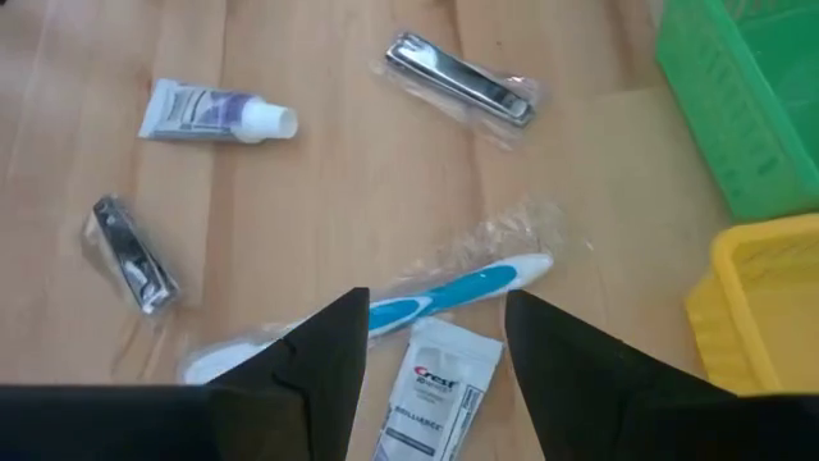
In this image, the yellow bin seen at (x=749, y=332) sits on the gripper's right.
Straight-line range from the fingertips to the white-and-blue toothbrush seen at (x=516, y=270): 0.07 m.
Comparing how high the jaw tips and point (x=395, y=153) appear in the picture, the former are lower.
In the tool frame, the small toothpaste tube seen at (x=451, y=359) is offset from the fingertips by 0.01 m to the right, 0.05 m down and 0.04 m forward.
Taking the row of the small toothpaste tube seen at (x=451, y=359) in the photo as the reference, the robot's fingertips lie above it.
